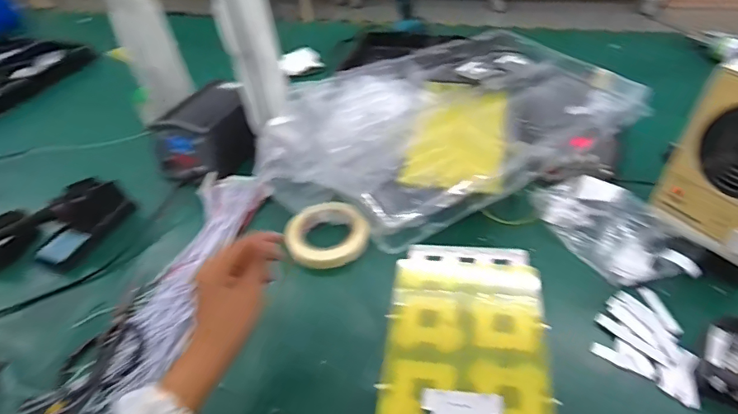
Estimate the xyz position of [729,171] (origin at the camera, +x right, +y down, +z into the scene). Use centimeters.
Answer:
(42.9, -4.3, 53.9)

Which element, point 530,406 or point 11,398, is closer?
point 530,406

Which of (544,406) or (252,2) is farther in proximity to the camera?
(252,2)

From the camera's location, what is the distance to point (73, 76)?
119.0cm

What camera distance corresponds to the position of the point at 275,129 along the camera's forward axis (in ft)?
2.384

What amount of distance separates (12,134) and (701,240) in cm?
127.4

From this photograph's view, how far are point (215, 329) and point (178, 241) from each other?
306mm

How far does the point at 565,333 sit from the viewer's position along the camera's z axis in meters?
0.567

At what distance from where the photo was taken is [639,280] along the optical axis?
59.8 centimetres

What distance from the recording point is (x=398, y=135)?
28.97 inches

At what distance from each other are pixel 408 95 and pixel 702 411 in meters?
0.588

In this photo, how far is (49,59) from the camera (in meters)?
1.227

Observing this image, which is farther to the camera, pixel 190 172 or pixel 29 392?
pixel 190 172

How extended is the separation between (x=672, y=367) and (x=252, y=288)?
1.527 feet

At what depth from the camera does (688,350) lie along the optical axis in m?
0.524

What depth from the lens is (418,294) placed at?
46.1 centimetres

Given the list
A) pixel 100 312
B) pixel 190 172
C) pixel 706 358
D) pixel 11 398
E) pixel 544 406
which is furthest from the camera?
pixel 190 172

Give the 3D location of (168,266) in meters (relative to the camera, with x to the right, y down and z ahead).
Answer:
(-0.284, 0.085, 0.699)

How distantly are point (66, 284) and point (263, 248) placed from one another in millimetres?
385

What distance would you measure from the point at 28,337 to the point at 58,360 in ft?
0.191

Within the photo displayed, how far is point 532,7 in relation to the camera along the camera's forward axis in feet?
8.281

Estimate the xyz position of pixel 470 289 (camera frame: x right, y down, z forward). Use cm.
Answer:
(10.0, 8.1, 46.3)

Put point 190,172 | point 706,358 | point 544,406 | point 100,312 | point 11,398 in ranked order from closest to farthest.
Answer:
point 544,406 → point 706,358 → point 11,398 → point 100,312 → point 190,172
